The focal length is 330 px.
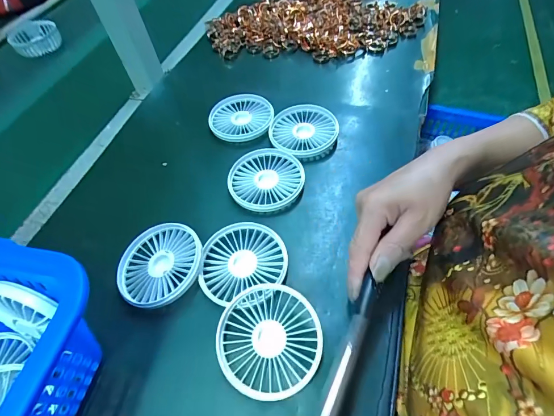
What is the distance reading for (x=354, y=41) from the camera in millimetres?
538

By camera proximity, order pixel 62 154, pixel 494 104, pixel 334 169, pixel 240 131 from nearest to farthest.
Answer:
pixel 334 169 < pixel 240 131 < pixel 62 154 < pixel 494 104

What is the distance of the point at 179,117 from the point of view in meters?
0.472

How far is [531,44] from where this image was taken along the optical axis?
186.4 cm

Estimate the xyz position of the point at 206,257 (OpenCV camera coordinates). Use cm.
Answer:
(-7.2, 5.0, 33.6)

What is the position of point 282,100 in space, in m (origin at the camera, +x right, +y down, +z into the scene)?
(0.007, -0.147, 0.451)

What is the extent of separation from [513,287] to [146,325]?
1.004ft

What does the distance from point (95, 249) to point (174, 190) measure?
0.375 feet

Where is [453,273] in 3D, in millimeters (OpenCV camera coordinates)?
(127, 47, 236)

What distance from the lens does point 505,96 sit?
1.473 m

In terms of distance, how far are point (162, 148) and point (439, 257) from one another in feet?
1.153

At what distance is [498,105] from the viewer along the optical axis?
1.474m

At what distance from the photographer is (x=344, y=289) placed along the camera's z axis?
12.24 inches

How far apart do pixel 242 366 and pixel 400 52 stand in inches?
20.62

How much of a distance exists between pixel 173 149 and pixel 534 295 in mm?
392

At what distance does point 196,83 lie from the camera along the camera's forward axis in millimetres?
503

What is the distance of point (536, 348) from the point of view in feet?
0.536

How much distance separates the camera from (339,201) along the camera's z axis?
371 mm

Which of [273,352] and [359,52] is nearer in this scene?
[273,352]

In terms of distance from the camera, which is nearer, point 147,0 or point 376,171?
point 376,171

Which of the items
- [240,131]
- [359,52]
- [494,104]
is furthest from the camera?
[494,104]

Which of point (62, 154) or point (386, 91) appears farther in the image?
point (62, 154)
